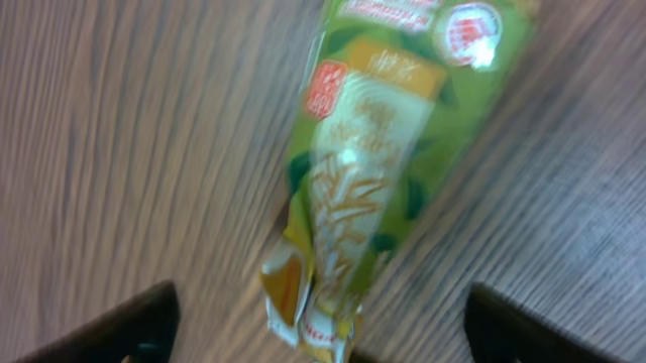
The in-plane displacement between the gripper axis and the small crinkled printed packet near <414, 58> amounts to 2.4 centimeters right and 6.5 centimeters up.
Moving straight along its axis, the tool tip reaches the level of the small crinkled printed packet near <414, 58> after 1.7 centimeters.
